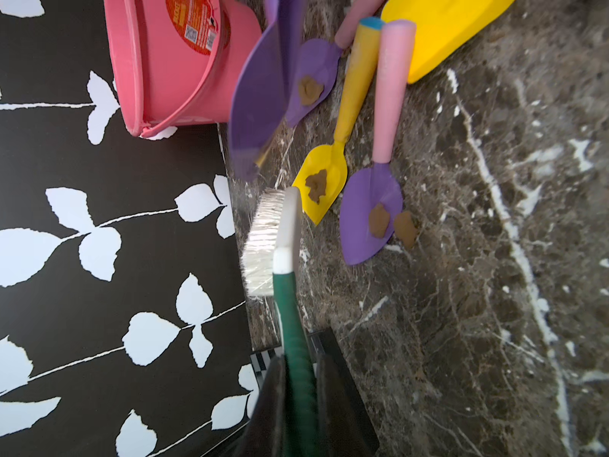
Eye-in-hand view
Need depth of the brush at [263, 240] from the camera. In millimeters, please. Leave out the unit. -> 137
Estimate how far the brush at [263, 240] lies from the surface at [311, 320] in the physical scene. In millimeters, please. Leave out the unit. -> 293
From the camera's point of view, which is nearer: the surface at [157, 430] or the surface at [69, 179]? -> surface at [69, 179]
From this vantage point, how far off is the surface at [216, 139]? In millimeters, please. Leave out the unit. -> 582
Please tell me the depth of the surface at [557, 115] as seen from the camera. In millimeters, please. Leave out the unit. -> 160
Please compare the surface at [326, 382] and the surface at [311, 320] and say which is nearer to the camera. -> surface at [326, 382]
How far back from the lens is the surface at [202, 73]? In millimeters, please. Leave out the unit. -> 313
